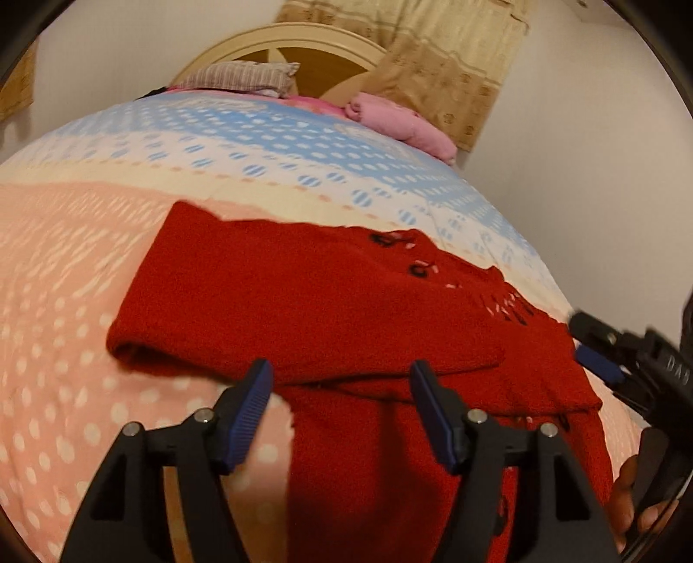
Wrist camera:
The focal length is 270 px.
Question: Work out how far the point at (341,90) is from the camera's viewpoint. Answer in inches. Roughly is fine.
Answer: approximately 45 in

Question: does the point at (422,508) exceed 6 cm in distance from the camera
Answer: yes

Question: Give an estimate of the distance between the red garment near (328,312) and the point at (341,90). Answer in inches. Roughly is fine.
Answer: approximately 59 in

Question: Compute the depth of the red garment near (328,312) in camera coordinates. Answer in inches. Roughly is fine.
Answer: approximately 5 in

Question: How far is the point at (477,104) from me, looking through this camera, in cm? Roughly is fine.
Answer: approximately 113 cm

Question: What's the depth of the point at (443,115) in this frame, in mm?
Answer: approximately 1199 mm

